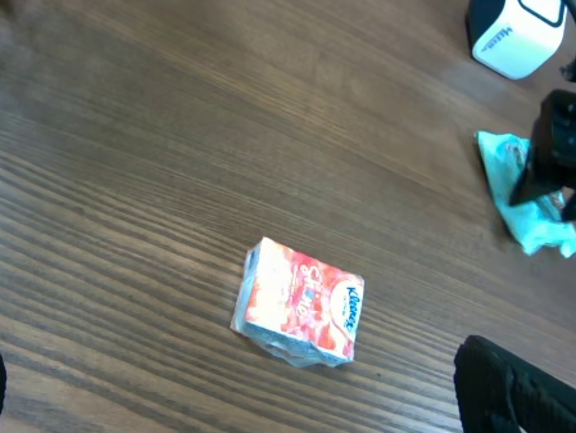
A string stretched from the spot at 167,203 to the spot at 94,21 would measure 6.0 inches.
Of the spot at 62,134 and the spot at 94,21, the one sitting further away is the spot at 94,21.
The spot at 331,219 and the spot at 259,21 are 7.7 inches apart.
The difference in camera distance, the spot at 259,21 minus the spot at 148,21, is 2.5 inches.
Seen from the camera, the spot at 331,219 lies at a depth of 12.5 inches.
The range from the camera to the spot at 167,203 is 10.2 inches.
